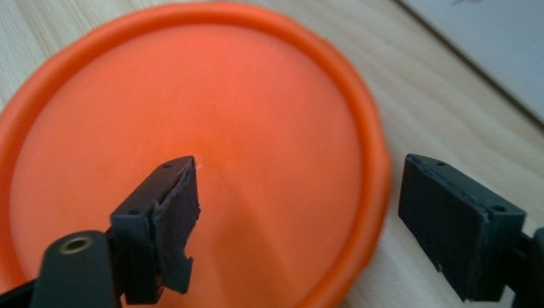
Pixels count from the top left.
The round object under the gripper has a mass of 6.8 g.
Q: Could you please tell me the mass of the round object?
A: The round object has a mass of 6.8 g.
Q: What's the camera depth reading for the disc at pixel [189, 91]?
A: 12.9 cm
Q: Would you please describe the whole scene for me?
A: Two black gripper fingers reach in from the lower part of the view, over a light wooden-looking surface. A round orange object with a raised rim lies beneath them, and part of a flat, pale grey object shows in the upper right corner.
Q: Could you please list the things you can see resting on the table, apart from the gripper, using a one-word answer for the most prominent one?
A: Disc
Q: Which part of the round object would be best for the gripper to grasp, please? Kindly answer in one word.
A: Rim
